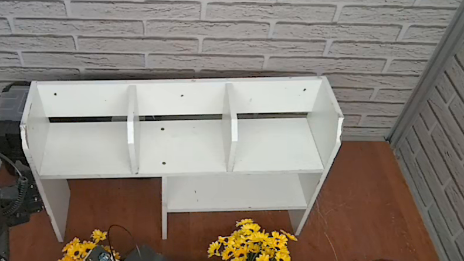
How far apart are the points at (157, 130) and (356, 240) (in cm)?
55.8
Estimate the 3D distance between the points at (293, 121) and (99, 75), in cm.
51.9
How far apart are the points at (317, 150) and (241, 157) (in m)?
0.156
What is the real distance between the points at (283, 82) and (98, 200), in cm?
54.1
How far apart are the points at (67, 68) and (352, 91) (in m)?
0.770
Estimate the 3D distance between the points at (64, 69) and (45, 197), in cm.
40.8
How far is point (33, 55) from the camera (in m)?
1.085
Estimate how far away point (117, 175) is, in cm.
83.0
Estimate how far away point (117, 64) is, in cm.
110.8
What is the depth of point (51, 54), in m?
1.083
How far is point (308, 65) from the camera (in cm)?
109.7
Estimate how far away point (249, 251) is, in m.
0.855
